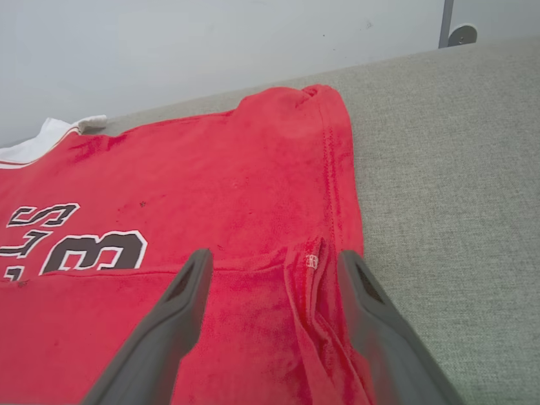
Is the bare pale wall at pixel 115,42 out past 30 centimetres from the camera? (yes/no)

Yes

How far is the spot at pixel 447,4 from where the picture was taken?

43.5 centimetres

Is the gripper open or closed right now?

It's open.

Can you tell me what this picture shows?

A gripper's two dark fingers reach over a red garment with black-and-white lettering, spread on a grey fabric-like surface beside a pale wall or panel.

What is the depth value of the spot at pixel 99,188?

27.2 centimetres

